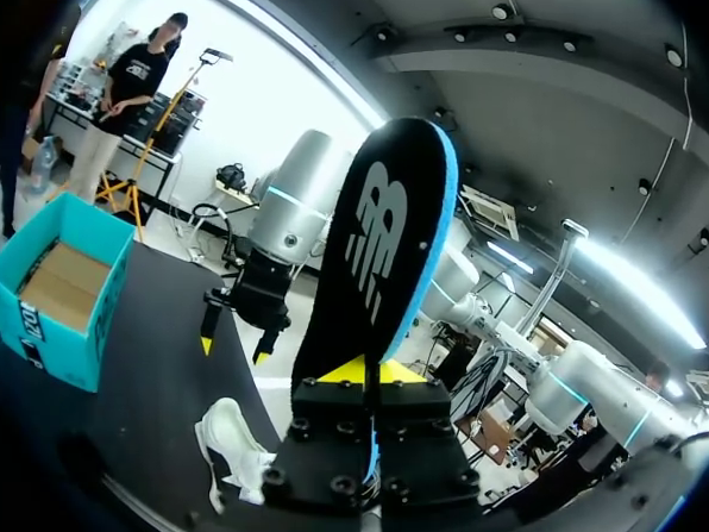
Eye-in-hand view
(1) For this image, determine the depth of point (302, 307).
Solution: 302.8 centimetres.
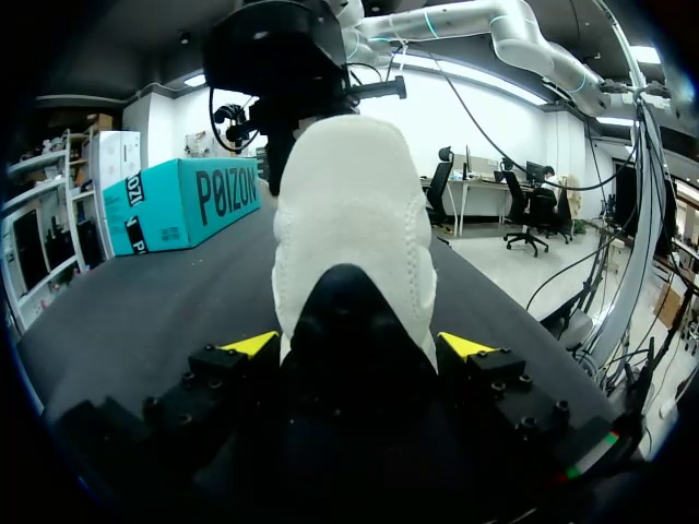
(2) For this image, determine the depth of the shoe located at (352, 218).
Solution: 7.3 centimetres.
